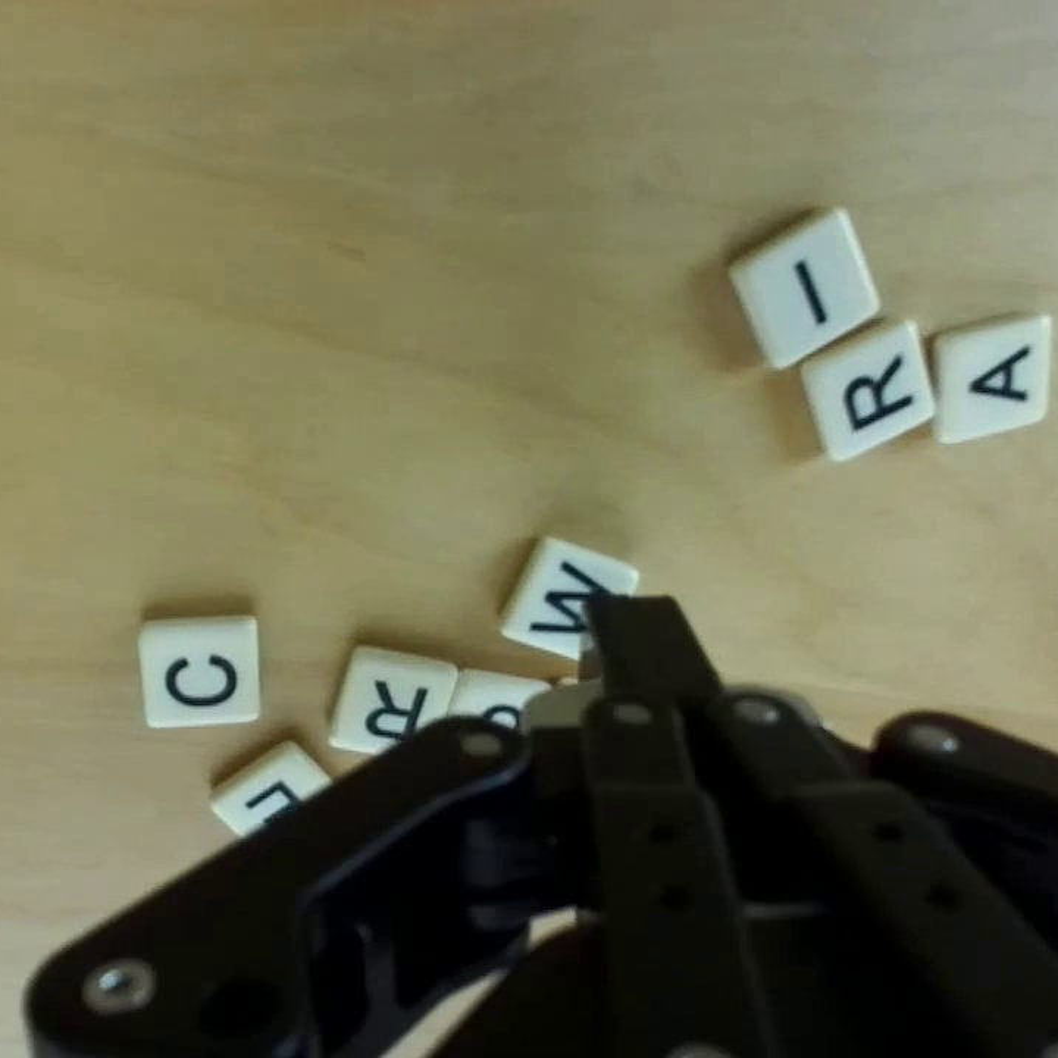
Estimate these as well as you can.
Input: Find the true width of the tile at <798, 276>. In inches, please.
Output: 0.8 inches
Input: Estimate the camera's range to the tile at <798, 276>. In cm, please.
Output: 16.7 centimeters
